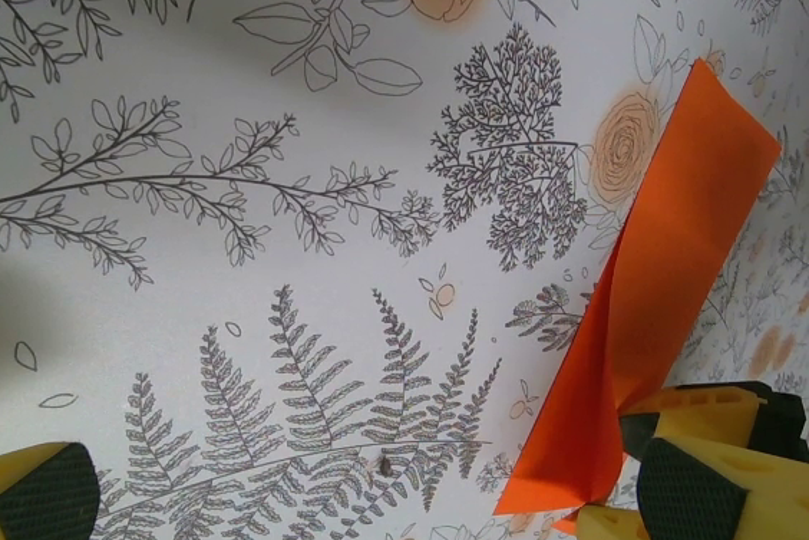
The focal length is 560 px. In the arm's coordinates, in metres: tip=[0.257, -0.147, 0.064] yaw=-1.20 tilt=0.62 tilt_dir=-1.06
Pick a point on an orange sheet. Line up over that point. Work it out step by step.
Orange sheet: pixel (715, 155)
Spot straight below the gripper: (237, 342)
Offset right in the image ≈ 0.221 m
Offset up in the image ≈ 0.017 m
Image right, in the arm's axes = (cos(yaw), sin(yaw)) = (cos(-1.20), sin(-1.20)) = (0.362, -0.932)
Image up, in the arm's axes = (-sin(yaw), cos(yaw)) = (0.932, 0.362)
Move = offset right × image right + offset up × image up = 0.221 × (0.362, -0.932) + 0.017 × (0.932, 0.362) = (0.096, -0.200) m
New position = tip + move = (0.257, -0.147) + (0.096, -0.200) = (0.353, -0.347) m
Distance to move = √(0.096² + (-0.200)²) = 0.222 m
Lined up to begin with (within 0.02 m)? 0.222 ≥ 0.02, so no
